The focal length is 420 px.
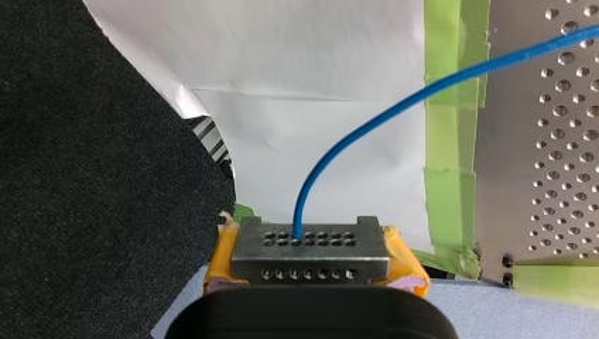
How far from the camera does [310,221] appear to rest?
52.6cm

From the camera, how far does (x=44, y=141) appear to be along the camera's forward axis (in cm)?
40.9

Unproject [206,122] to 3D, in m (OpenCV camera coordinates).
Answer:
(-0.120, -0.076, 0.542)

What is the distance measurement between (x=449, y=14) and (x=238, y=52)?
205 mm

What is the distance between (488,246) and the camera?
1.373 ft

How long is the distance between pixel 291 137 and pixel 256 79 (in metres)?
0.070

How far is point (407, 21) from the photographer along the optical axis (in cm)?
30.2

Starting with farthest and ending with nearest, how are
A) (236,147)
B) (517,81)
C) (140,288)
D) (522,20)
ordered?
1. (236,147)
2. (140,288)
3. (517,81)
4. (522,20)

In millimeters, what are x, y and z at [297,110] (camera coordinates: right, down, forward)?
(-4, -70, 420)

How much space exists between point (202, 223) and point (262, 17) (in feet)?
0.891

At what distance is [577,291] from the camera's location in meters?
0.392

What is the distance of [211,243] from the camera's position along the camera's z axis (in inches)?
21.64

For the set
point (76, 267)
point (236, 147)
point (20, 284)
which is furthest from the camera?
point (236, 147)

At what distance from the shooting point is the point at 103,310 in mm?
441

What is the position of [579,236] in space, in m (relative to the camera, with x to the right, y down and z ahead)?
(0.237, 0.047, 0.363)

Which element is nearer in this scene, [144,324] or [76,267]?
[76,267]

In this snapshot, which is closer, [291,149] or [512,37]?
[512,37]

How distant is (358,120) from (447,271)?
0.211 meters

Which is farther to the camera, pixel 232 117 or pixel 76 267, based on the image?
pixel 232 117

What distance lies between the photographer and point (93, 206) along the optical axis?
431 mm

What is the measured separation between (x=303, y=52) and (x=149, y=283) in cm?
30.6

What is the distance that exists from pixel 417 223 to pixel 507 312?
0.145 m

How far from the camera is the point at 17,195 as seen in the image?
38.6 centimetres
